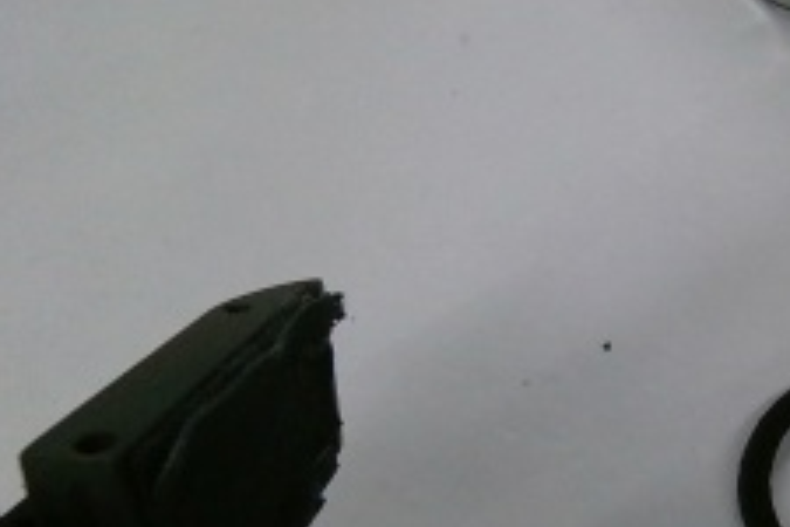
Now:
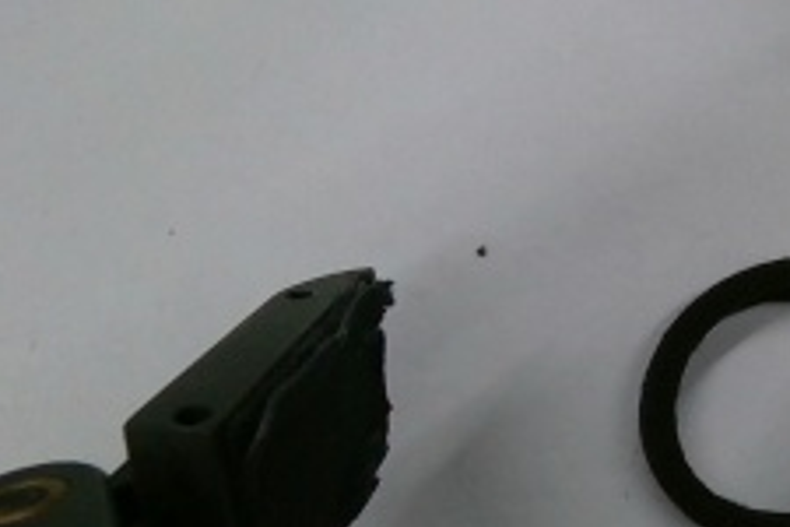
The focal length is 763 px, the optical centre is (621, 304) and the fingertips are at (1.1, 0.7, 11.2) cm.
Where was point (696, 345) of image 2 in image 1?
[786, 430]
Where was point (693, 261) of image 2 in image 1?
[783, 362]
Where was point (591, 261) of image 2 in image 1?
[697, 358]
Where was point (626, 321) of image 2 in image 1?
[727, 408]
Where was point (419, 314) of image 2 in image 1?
[551, 395]
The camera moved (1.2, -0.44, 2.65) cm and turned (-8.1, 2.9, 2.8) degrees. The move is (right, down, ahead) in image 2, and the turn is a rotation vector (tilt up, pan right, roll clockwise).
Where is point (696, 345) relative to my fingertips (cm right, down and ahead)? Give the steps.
Match in image 1: (786, 430)
Lens distortion: small
With the camera's turn undone = (786, 430) rotated by (8.1, -2.9, -2.8) degrees = (747, 313)
Disparity in x = 747 - 696 = 51 px
Pixels from centre = 747 - 621 = 126 px
Depth = (focal length * move right - pixels from centre * move ahead) / disparity = (763 * 1.2 - 126 * 2.65) / 51 = (915.6 - 333.9) / 51 = 581.7 / 51 = 11.4 cm
Right of the camera = (x - centre x) * depth / focal length = (696 - 621) * 11.4 / 763 = 1.1 cm
Down from the camera = (y - centre y) * depth / focal length = (345 - 304) * 11.4 / 763 = 0.6 cm
Offset = (right, down, depth) - fingertips = (1.1, 0.6, 11.4) - (1.1, 0.7, 11.2) = (0.0, -0.1, 0.2) cm
Would closing now pinch that exact spot? yes
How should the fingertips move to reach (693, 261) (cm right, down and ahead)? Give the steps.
Match in image 1: (783, 362)
Lens distortion: small
With the camera's turn undone = (783, 362) rotated by (8.1, -2.9, -2.8) degrees = (743, 247)
Disparity in x = 743 - 693 = 50 px
Pixels from centre = 743 - 621 = 122 px
Depth = (focal length * move right - pixels from centre * move ahead) / disparity = (763 * 1.2 - 122 * 2.65) / 50 = (915.6 - 323.3) / 50 = 592.3 / 50 = 11.8 cm
Right of the camera = (x - centre x) * depth / focal length = (693 - 621) * 11.8 / 763 = 1.1 cm
Down from the camera = (y - centre y) * depth / focal length = (261 - 304) * 11.8 / 763 = -0.7 cm
Offset = (right, down, depth) - fingertips = (1.1, -0.7, 11.8) - (1.1, 0.7, 11.2) = (0.0, -1.4, 0.6) cm
Would closing now pinch that exact spot? maybe
